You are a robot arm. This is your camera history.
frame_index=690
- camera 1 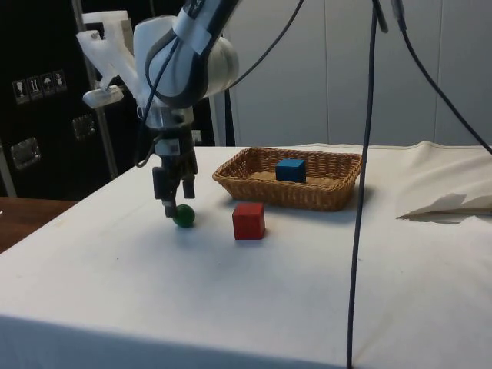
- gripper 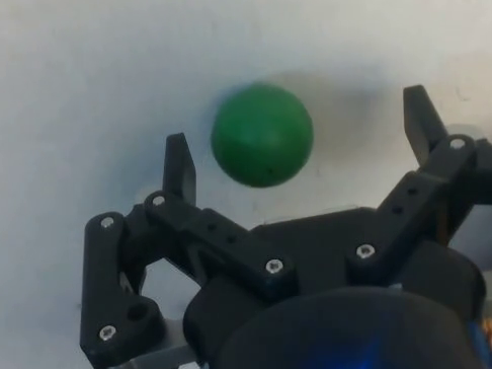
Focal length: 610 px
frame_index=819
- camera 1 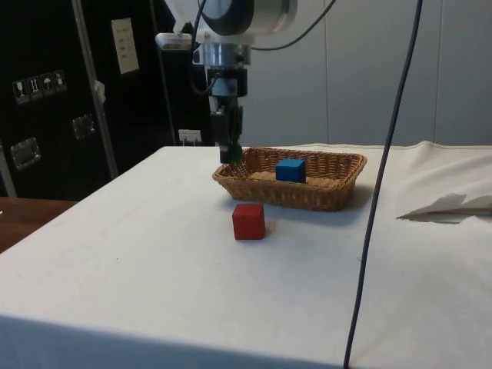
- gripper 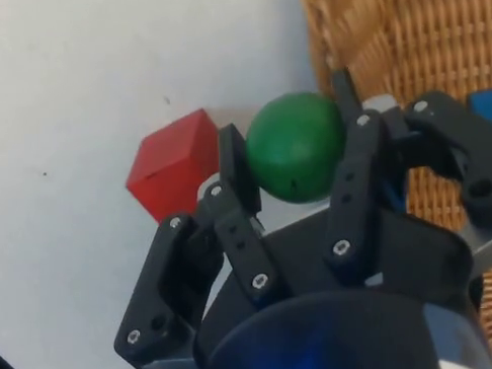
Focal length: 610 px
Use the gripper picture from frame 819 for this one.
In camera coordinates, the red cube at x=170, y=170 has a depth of 0.352 meters.
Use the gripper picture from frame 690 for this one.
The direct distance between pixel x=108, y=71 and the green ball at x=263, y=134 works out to 0.076 meters.
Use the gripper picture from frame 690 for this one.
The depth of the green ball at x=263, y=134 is 0.242 meters.
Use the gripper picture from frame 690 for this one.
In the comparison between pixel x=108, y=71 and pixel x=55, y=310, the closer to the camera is pixel x=108, y=71.
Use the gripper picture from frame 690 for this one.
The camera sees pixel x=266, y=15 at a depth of 0.252 meters.
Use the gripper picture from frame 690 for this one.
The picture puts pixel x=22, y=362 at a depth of 0.398 meters.
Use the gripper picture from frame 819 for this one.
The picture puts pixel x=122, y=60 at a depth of 0.367 meters.
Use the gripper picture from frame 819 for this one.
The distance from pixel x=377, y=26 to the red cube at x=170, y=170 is 0.135 meters.
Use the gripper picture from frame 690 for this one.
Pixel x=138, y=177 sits 0.303 meters from the camera.
